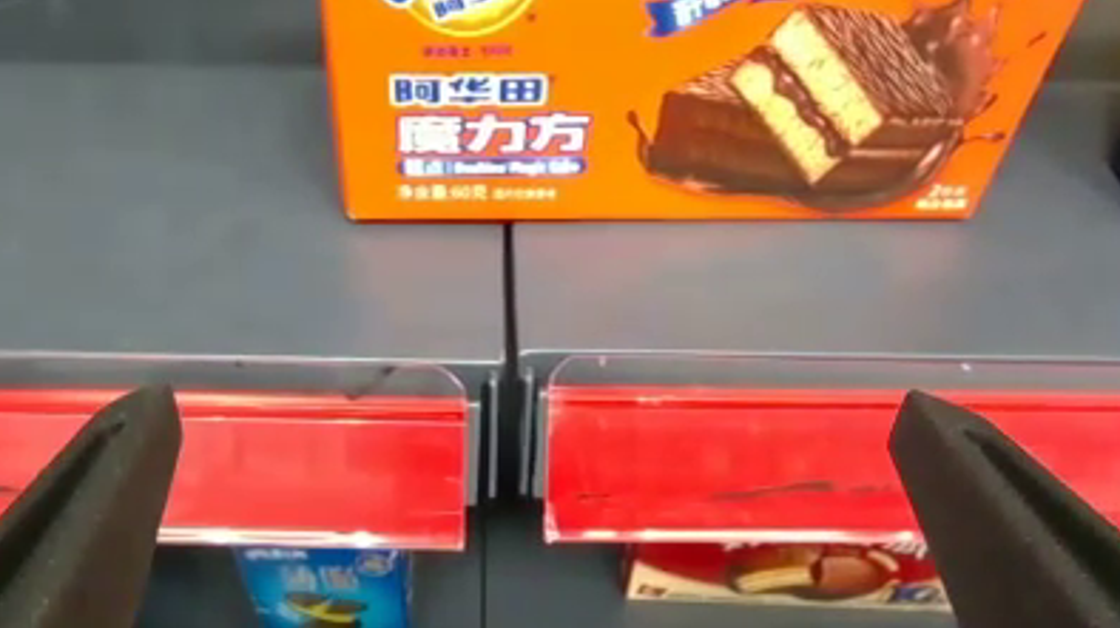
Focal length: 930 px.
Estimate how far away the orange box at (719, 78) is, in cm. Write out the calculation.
Real size: about 17.9 cm
Edge pixels: (334, 78), (1041, 78)
Apparent size = 1041 - 334 = 707 px
Depth = focal length * real size / apparent size = 930 * 17.9 / 707 = 23.5 cm
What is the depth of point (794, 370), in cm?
23.8
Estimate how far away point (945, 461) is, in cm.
11.2
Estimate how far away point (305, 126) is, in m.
0.296
